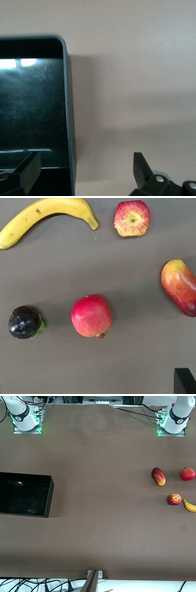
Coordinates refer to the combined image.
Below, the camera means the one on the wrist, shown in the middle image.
<question>i wonder if the dark fruit at column 24, row 322 is wider than 9 centimetres
(yes/no)</question>
<answer>No</answer>
